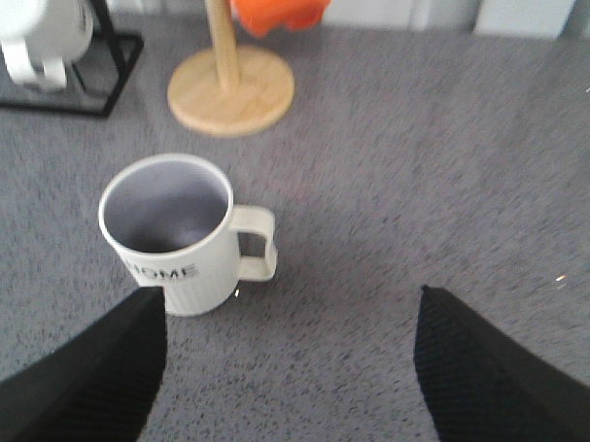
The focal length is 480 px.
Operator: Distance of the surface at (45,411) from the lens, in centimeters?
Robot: Approx. 6.5 cm
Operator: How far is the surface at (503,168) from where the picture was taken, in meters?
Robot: Approx. 0.443 m
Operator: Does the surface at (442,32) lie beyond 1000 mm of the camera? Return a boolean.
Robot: False
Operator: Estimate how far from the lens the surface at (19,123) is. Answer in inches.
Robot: Approx. 18.8 in
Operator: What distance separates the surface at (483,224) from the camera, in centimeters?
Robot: Approx. 41.0 cm
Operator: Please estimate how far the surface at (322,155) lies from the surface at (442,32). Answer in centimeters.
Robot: Approx. 24.3 cm
